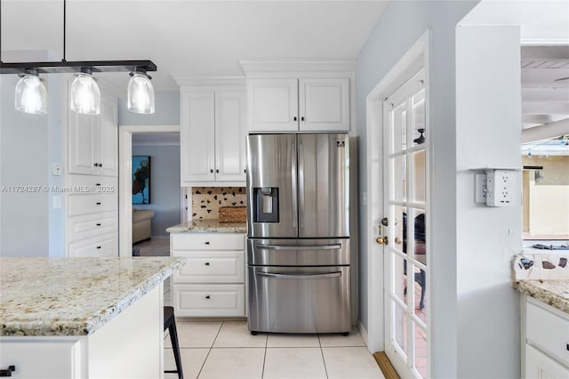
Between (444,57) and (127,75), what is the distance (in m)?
2.81

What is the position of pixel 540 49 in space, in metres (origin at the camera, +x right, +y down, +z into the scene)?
(1.09, -0.59, 1.37)

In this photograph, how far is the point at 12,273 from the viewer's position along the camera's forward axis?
1.35m

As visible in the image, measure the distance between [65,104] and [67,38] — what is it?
2.04 ft

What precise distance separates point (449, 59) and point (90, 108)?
1.54 meters

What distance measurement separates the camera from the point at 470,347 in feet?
4.07

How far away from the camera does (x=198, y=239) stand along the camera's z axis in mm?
2912

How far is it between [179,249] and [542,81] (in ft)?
9.28

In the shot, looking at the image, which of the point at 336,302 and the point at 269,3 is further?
the point at 336,302

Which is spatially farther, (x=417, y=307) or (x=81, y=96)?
(x=417, y=307)

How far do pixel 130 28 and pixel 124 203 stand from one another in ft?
6.73

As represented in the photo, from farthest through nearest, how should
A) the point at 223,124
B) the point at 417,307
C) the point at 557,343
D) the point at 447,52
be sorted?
the point at 223,124, the point at 417,307, the point at 447,52, the point at 557,343

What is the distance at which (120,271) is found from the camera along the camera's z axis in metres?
1.34

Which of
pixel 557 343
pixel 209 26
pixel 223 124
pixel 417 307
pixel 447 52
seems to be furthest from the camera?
pixel 223 124

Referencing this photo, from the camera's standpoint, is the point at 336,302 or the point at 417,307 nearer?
the point at 417,307

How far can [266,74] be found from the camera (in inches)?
111

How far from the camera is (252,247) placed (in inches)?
105

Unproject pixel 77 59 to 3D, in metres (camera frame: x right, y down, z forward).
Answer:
(-1.71, -1.08, 2.68)

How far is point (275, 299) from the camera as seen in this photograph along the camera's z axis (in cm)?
264

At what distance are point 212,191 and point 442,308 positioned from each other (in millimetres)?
2800

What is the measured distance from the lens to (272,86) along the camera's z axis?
2840 mm

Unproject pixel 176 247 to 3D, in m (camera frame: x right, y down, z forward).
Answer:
(-0.97, 0.52, 2.92)

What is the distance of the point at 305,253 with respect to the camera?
2.61 meters
